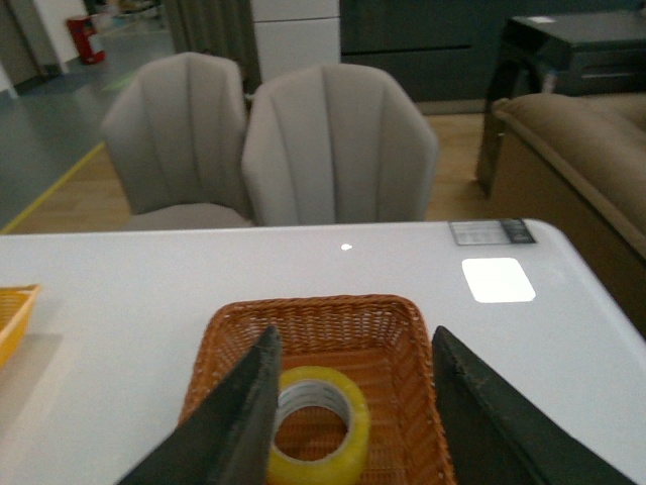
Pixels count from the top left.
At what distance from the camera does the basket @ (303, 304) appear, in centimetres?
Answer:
It's about 47.5 cm away.
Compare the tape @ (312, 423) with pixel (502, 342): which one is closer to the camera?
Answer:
I'd say the tape @ (312, 423).
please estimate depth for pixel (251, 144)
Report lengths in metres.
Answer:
About 0.946 m.
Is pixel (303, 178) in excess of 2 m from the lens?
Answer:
no
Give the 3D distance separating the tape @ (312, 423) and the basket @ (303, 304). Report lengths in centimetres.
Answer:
approx 13.0 cm
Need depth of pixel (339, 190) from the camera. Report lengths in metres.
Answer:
Looks like 1.067 m.
